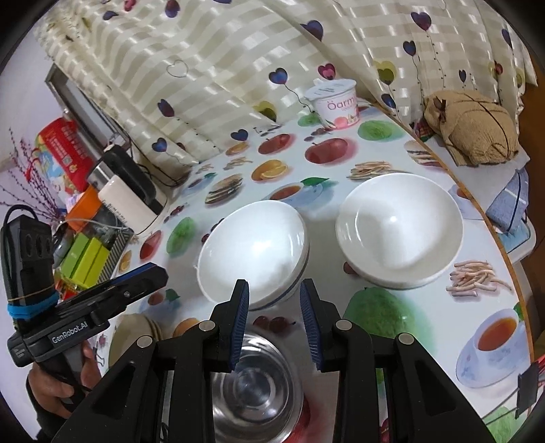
pixel (210, 296) or pixel (119, 216) in front = pixel (210, 296)
pixel (238, 202) camera depth (centimeters) = 36.8
sensor-to-pixel (355, 316) distance (centimeters) = 17.0
pixel (148, 280) depth (from camera) (centimeters) = 14.5
